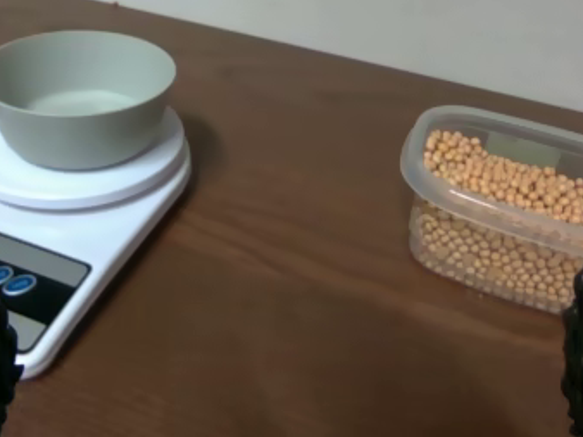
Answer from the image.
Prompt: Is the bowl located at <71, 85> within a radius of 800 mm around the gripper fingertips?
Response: yes

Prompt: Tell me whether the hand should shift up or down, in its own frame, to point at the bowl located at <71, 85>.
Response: down

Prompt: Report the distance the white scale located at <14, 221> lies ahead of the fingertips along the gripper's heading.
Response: 19.1 cm

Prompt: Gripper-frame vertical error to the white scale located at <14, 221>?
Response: down: 9.9 cm

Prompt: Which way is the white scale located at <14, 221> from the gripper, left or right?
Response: left

